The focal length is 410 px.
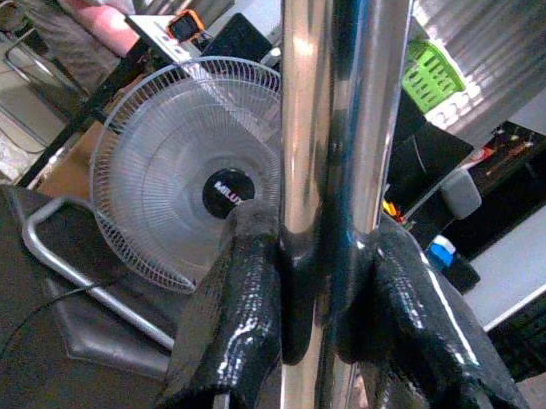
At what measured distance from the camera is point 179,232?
2.524ft

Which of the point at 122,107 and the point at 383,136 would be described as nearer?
the point at 383,136

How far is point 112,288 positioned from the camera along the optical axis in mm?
799

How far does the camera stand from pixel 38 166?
987mm

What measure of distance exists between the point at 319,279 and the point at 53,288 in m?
0.78

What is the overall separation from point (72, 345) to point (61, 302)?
0.260ft

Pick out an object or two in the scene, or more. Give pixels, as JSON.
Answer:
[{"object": "chrome shaft", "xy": [332, 159]}]

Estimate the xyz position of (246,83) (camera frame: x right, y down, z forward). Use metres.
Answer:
(-0.049, -0.222, 0.739)

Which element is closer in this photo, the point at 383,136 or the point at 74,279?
the point at 383,136

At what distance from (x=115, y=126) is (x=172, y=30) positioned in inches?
18.15

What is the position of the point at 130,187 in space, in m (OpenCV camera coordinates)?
(-0.258, -0.031, 0.734)

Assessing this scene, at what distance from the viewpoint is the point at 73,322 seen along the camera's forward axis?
2.338 feet

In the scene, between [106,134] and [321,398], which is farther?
[106,134]

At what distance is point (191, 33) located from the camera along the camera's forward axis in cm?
106.8

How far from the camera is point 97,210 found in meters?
0.74

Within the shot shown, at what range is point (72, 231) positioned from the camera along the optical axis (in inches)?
32.62

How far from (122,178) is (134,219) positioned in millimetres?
79

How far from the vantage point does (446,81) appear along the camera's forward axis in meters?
1.00
